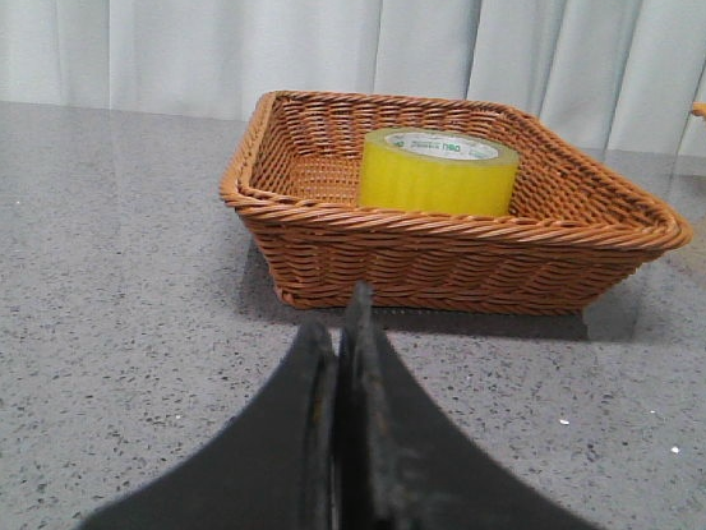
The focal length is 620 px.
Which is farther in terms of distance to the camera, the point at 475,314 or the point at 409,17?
the point at 409,17

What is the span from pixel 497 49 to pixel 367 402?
28.41 inches

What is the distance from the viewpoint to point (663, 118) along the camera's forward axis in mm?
784

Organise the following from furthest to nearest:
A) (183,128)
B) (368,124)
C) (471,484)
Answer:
(183,128) → (368,124) → (471,484)

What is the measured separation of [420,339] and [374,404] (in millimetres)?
244

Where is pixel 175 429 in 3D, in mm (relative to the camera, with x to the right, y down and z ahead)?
(-69, 64, 248)

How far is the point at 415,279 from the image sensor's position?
1.073 ft

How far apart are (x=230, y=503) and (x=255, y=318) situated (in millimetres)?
271

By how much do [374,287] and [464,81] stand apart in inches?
19.69

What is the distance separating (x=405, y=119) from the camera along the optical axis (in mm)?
595

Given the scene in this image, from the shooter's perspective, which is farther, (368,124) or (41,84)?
(41,84)

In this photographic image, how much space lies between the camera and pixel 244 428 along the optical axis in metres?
0.077

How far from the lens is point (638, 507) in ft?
0.765

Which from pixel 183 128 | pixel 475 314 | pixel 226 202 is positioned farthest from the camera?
pixel 183 128

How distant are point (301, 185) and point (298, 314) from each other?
0.196 m

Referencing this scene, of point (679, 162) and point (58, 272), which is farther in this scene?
point (679, 162)

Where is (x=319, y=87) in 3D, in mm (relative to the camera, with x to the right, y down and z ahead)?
(-40, -216, 751)

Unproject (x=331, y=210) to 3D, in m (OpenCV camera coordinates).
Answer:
(-0.010, -0.025, 0.288)

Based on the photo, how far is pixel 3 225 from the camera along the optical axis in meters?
0.412

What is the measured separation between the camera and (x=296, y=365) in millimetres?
97

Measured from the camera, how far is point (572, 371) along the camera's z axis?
1.019ft

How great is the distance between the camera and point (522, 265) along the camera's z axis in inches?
12.47

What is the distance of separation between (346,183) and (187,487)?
1.545ft
